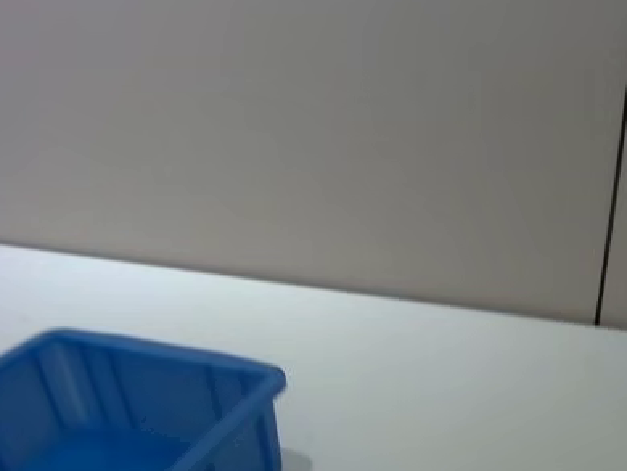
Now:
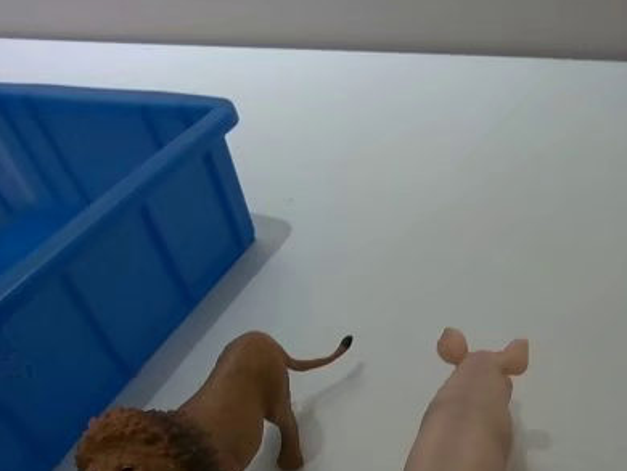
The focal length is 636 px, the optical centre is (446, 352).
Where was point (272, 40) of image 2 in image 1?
[294, 278]
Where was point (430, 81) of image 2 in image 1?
[429, 328]
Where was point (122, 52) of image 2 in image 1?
[163, 276]
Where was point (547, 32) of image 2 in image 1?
[526, 296]
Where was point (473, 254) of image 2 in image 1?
out of view
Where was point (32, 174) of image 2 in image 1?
[92, 400]
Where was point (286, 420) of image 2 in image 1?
out of view
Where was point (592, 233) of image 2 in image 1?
out of view
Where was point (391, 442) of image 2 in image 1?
out of view
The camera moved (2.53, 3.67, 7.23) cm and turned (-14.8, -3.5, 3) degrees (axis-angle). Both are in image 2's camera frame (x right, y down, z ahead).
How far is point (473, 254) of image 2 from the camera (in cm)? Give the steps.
In image 1: out of view, so can't triangulate
Estimated depth: about 31.7 cm
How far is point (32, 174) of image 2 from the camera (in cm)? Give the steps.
In image 1: (92, 400)
Lens distortion: small
Without the rotation = (92, 400) rotated by (14.8, 3.5, -3) degrees = (137, 253)
Shift in x = 137 - 32 = 105 px
Pixels from centre = 137 - 446 = -309 px
Depth = (focal length * move right - pixels from centre * move ahead) / shift = (636 * 2.53 - (-309) * 7.23) / 105 = (1609.08 - (-2234.07)) / 105 = 3843.15 / 105 = 36.6 cm
